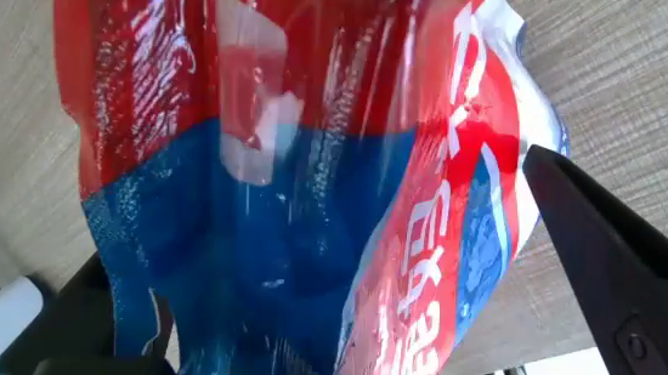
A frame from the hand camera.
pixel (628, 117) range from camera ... 0.156 m.
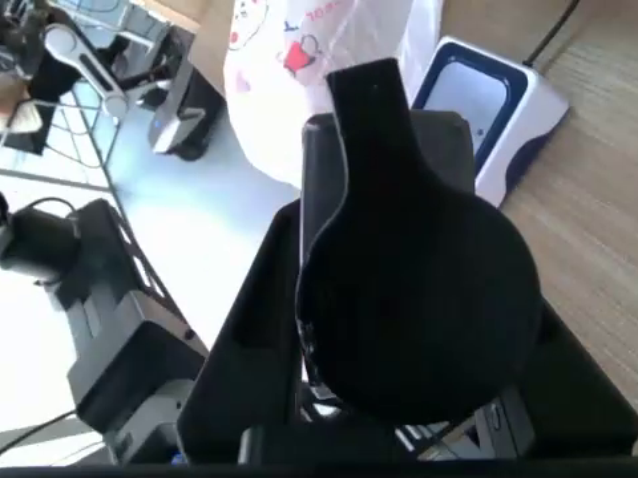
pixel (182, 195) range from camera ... 2.095 m.
